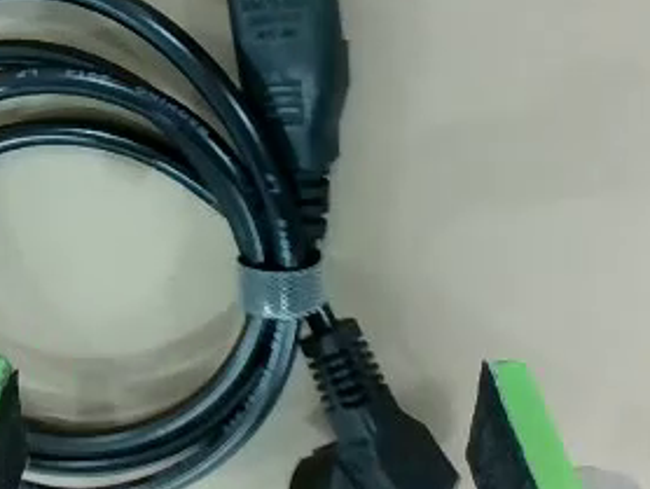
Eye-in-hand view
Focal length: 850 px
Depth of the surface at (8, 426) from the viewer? 12.5 cm.
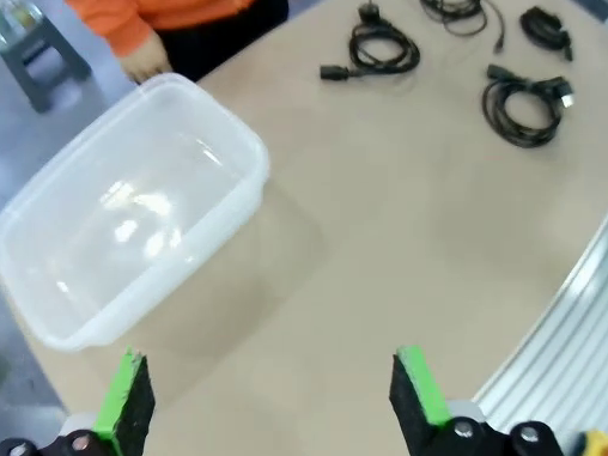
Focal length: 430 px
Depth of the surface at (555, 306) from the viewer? 64.0 cm.
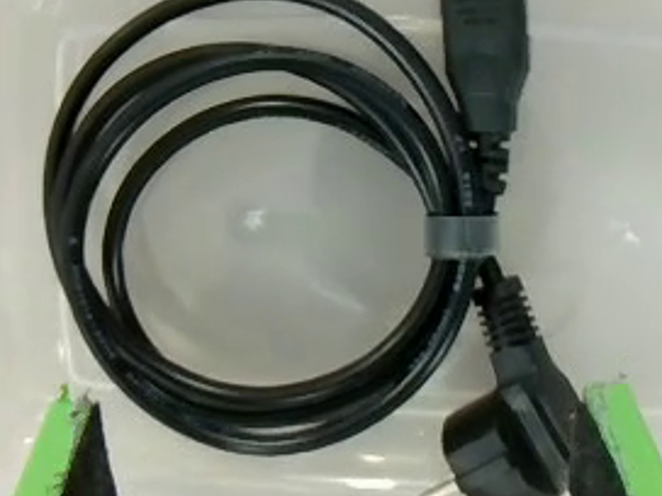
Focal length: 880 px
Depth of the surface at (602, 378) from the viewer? 27.3 cm.
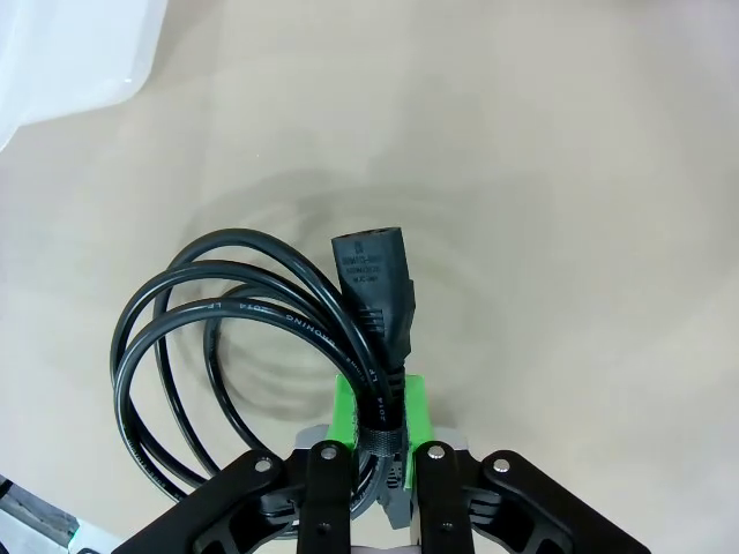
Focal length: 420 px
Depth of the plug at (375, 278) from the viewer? 12.6 cm.
